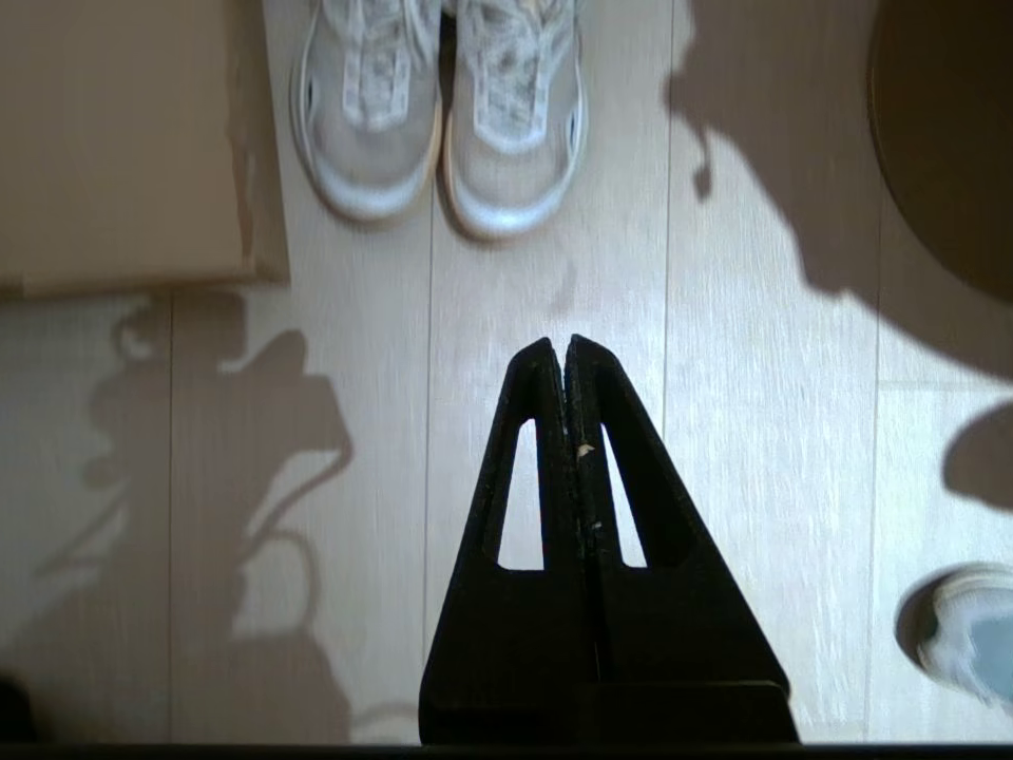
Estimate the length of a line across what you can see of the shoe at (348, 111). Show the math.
Actual span: about 12.5 cm
Edge pixels: (291, 111), (440, 111)
Apparent span = 440 - 291 = 149 px
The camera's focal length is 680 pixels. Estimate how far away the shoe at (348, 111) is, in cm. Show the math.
Distance = focal length * actual span / apparent span = 680 * 12.5 / 149 = 57.0 cm
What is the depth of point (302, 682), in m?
0.595
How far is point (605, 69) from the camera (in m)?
0.624
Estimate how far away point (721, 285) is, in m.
0.650
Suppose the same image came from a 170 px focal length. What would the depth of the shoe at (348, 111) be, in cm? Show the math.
Distance = focal length * actual span / apparent span = 170 * 12.5 / 149 = 14.3 cm
